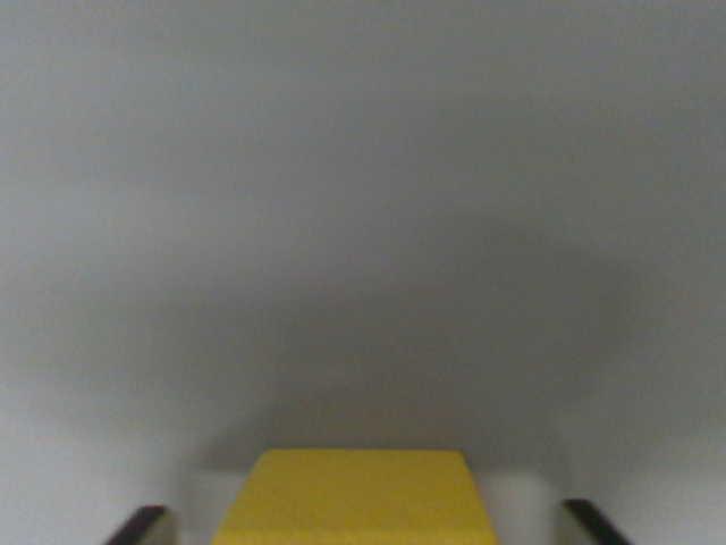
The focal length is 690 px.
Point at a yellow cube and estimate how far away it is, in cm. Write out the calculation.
Position in the image: (303, 496)
Endpoints: (237, 497), (478, 497)
Span in the image = 478 - 237 = 241 px
True span: about 4.1 cm
Distance from the camera = focal length * true span / span in the image = 690 * 4.1 / 241 = 11.7 cm
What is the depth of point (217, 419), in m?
0.146
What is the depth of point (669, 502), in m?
0.147
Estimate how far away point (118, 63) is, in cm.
14.2
